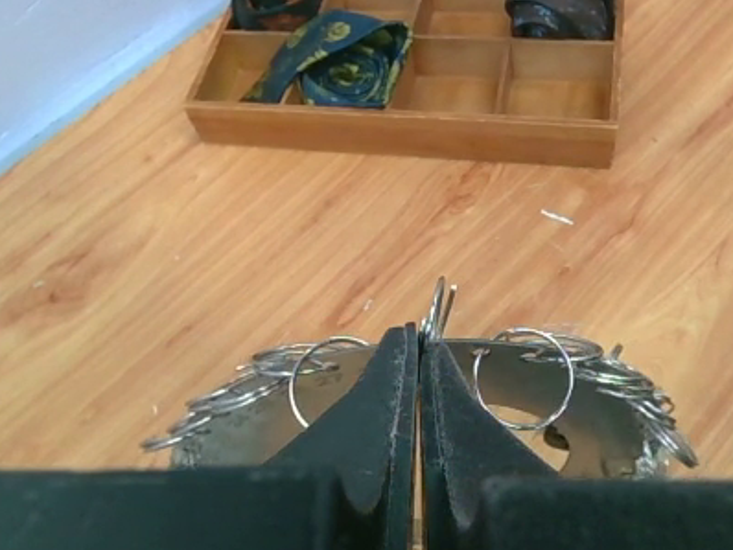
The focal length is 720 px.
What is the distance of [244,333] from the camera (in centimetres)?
53.5

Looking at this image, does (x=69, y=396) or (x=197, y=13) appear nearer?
(x=69, y=396)

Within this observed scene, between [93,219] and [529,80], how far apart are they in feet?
1.265

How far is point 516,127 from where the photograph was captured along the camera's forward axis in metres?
0.533

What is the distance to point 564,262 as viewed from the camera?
51.4 centimetres

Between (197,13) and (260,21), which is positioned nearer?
(260,21)

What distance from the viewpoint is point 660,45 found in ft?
1.980

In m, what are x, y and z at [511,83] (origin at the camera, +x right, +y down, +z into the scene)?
(0.122, -0.161, 0.594)

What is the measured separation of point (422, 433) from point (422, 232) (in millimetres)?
458

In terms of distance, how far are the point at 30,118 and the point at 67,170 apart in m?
0.077

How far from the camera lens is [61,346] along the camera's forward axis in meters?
0.559

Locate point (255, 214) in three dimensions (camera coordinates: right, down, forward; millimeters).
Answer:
(-89, -49, 589)

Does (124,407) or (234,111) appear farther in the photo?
(234,111)

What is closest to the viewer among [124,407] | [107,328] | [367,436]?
[367,436]

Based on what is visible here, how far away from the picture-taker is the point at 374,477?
7.8 cm

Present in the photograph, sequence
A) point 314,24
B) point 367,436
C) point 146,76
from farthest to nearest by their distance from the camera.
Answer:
point 146,76
point 314,24
point 367,436

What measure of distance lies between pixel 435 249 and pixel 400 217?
41mm

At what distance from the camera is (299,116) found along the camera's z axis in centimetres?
57.9

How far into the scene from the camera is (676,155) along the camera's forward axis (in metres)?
0.543

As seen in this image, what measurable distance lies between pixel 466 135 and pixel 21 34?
398 mm

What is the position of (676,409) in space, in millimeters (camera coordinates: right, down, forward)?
(198, 86, 446)

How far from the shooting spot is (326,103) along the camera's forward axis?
0.575m

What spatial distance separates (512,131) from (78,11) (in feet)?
1.346
